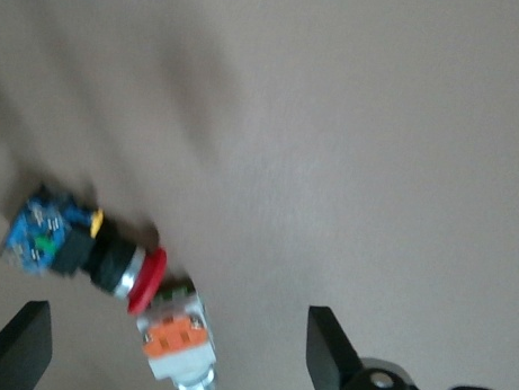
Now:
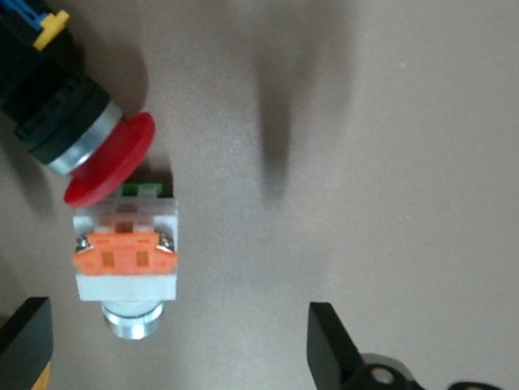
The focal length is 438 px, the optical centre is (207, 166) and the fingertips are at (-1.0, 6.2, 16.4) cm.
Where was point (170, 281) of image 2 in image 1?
[207, 348]
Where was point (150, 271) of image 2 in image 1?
[192, 344]
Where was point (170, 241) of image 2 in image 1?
[199, 321]
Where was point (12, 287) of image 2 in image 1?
[111, 387]
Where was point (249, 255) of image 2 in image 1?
[263, 313]
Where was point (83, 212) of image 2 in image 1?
[142, 318]
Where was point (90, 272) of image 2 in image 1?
[156, 356]
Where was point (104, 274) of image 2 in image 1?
[164, 355]
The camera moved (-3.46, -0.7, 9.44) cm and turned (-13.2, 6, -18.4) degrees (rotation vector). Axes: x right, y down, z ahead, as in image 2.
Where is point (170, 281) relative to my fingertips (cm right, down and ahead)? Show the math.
Match in image 1: (207, 348)
Lens distortion: small
Without the rotation = (207, 348) rotated by (13.2, -6, 18.4) degrees = (124, 225)
Parallax in y = 225 - 281 = -56 px
Pixels from centre = 225 - 166 = 59 px
Depth = (focal length × move down - pixels from centre × move ahead) / parallax = (438 × (-0.7) - 59 × 9.44) / (-56) = (-306.6 - 556.96) / (-56) = -863.56 / (-56) = 15.4 cm
Right of the camera = (x - centre x) × depth / focal length = (170 - 207) × 15.4 / 438 = -1.3 cm
Down from the camera = (y - centre y) × depth / focal length = (281 - 166) × 15.4 / 438 = 4.0 cm
Offset = (right, down, depth) - fingertips = (-1.3, 4.0, 15.4) - (-1.0, 6.2, 16.4) = (-0.3, -2.2, -1.0) cm
Would closing now pinch that exact spot? no
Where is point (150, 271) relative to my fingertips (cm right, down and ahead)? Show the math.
Match in image 1: (192, 344)
Lens distortion: small
Without the rotation = (192, 344) rotated by (13.2, -6, 18.4) degrees = (111, 218)
Parallax in y = 218 - 271 = -53 px
Pixels from centre = 218 - 166 = 52 px
Depth = (focal length × move down - pixels from centre × move ahead) / parallax = (438 × (-0.7) - 52 × 9.44) / (-53) = (-306.6 - 490.88) / (-53) = -797.48 / (-53) = 15.0 cm
Right of the camera = (x - centre x) × depth / focal length = (150 - 207) × 15.0 / 438 = -2.0 cm
Down from the camera = (y - centre y) × depth / focal length = (271 - 166) × 15.0 / 438 = 3.6 cm
Offset = (right, down, depth) - fingertips = (-2.0, 3.6, 15.0) - (-1.0, 6.2, 16.4) = (-1.0, -2.6, -1.4) cm
Would closing now pinch that exact spot? no
